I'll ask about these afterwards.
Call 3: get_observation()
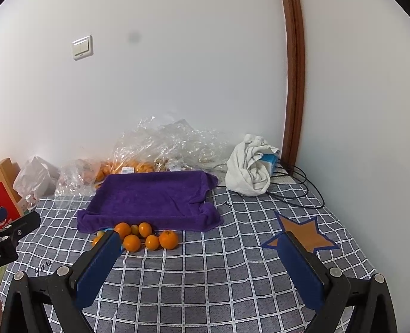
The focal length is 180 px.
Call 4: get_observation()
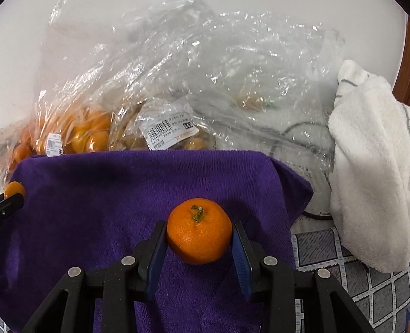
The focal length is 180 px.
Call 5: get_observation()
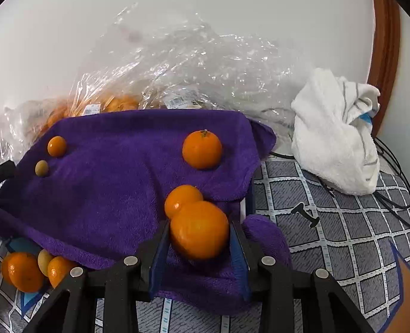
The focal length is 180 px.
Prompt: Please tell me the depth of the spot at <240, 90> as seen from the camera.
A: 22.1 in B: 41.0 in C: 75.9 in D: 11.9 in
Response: D

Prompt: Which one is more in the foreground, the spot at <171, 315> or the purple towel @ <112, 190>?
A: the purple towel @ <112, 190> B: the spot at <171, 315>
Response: B

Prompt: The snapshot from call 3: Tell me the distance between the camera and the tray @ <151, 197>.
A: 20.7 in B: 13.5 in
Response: A

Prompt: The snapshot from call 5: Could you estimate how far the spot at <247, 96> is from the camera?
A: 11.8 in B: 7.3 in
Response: A

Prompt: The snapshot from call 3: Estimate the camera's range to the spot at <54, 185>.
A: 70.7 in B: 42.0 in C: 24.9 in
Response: C

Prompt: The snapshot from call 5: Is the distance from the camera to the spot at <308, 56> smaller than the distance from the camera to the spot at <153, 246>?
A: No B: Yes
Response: A

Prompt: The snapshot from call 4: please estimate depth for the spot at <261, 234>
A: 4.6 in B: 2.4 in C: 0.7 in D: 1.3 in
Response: A

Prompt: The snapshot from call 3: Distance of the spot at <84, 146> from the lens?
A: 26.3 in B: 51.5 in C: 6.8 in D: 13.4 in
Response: A

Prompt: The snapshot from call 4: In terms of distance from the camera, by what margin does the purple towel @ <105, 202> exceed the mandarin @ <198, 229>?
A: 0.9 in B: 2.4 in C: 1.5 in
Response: B

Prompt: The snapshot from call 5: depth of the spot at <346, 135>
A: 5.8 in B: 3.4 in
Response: A

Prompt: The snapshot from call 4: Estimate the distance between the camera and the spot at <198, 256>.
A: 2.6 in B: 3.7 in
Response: B

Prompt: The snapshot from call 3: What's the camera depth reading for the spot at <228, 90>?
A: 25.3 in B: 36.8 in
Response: A

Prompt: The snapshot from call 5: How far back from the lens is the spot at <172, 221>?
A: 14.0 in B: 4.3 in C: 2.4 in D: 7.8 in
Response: B

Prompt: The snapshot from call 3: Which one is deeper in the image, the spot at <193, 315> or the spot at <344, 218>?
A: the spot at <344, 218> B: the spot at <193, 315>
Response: A

